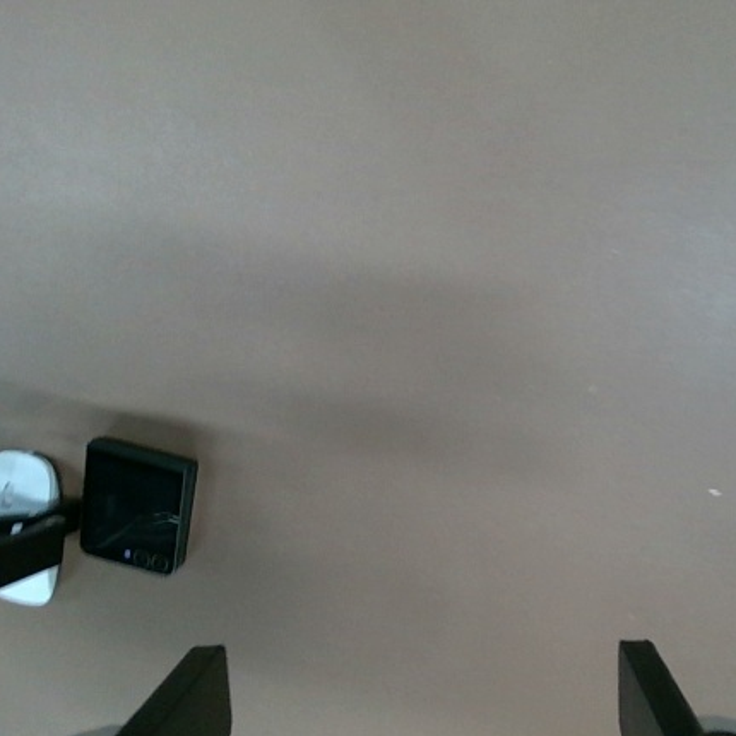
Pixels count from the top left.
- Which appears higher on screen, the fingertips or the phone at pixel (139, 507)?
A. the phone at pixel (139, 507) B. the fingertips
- A.
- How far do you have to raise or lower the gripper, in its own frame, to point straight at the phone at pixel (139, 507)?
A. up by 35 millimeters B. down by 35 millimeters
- B.
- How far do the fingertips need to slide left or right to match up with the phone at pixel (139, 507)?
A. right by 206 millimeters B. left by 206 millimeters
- B.
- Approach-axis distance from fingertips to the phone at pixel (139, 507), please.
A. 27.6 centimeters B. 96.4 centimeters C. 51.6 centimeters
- A.
